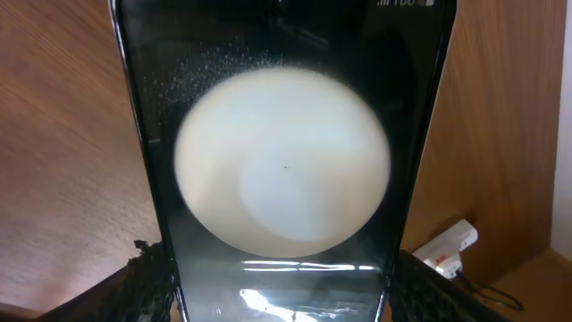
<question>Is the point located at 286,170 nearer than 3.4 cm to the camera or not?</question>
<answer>no</answer>
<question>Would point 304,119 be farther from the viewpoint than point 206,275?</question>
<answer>no</answer>
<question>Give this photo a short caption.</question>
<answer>Shiny black object with a white oval</answer>
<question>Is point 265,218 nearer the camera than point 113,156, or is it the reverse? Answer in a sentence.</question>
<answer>When point 265,218 and point 113,156 are compared by distance to the camera, the closer is point 265,218.</answer>
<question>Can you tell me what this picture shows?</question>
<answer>A shiny black object with a large white oval on it is held up close to the camera, above a brown wooden surface.</answer>
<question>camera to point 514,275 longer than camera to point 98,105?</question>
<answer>yes</answer>
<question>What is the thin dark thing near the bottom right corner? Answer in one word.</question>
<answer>Cable</answer>
